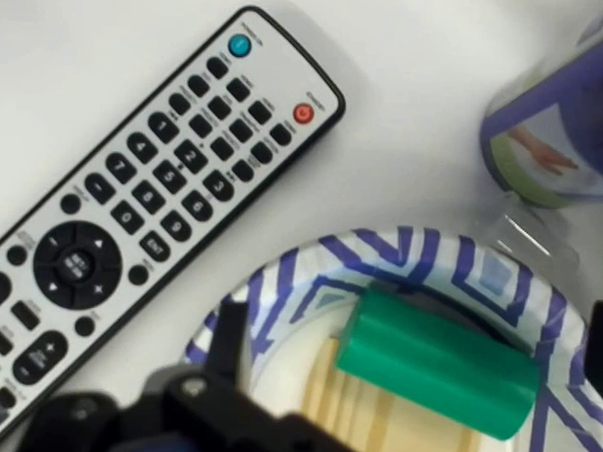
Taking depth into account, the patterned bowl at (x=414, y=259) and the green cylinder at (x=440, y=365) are 35 millimetres apart.
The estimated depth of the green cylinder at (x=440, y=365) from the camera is 198 millimetres.
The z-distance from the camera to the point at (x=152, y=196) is 211 millimetres.
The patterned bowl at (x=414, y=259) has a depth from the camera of 197 millimetres.
